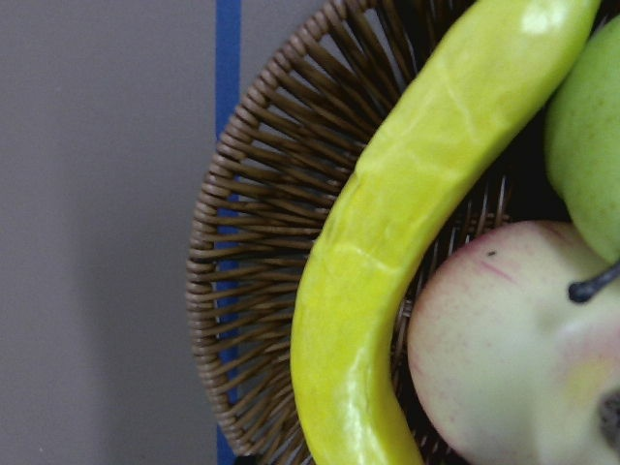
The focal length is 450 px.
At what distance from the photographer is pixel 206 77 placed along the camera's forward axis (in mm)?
181

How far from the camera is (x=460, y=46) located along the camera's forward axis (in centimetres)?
10.7

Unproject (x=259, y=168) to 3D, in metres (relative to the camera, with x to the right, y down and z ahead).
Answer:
(-0.017, -0.022, 0.153)

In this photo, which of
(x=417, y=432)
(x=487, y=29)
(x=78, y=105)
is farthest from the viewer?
(x=78, y=105)

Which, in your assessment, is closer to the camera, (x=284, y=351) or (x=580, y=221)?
(x=580, y=221)

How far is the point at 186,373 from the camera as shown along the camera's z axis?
212 millimetres

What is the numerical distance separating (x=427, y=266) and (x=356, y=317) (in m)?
0.048

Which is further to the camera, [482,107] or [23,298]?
[23,298]

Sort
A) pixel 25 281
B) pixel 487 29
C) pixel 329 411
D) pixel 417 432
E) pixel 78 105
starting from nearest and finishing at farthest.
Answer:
1. pixel 487 29
2. pixel 329 411
3. pixel 417 432
4. pixel 78 105
5. pixel 25 281

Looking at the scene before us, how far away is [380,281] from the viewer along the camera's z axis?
118mm

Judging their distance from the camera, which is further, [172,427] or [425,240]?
[172,427]

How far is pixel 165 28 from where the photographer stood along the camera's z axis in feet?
0.585

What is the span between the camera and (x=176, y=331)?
0.208 meters

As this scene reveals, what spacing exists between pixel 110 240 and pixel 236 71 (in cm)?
9.4

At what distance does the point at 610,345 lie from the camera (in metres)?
0.101

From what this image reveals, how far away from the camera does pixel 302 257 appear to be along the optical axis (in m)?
0.172

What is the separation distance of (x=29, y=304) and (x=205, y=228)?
0.124 m

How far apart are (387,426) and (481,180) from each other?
8.5 cm

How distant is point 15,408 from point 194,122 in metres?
0.177

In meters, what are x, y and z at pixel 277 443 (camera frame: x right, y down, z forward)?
(-0.012, 0.079, 0.166)

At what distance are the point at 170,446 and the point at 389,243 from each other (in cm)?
17.4

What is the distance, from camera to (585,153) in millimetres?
102

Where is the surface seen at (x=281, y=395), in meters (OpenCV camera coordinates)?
(-0.011, 0.064, 0.174)
